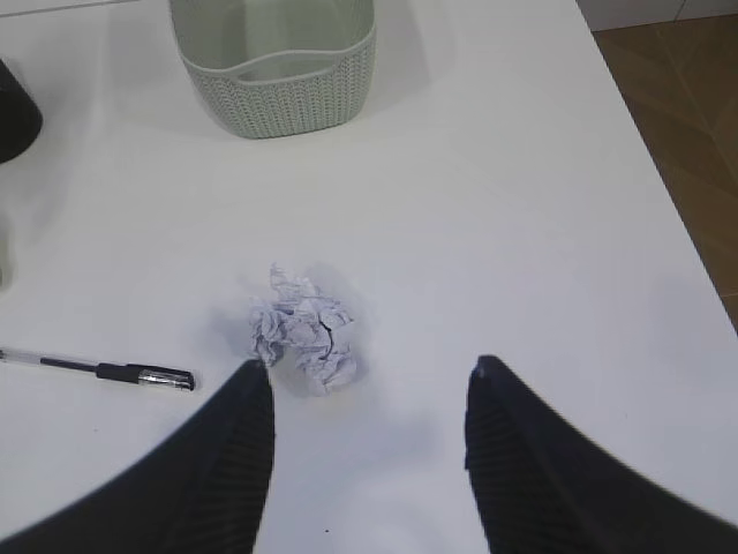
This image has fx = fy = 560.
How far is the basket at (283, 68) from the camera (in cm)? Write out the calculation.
True span ≈ 13.7 cm
Edge pixels: (188, 69), (373, 69)
Span in pixels = 373 - 188 = 185 px
Distance from the camera = focal length * true span / span in pixels = 560 * 13.7 / 185 = 41.5 cm
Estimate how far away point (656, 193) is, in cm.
44.8
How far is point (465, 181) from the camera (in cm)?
45.9
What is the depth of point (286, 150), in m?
0.480
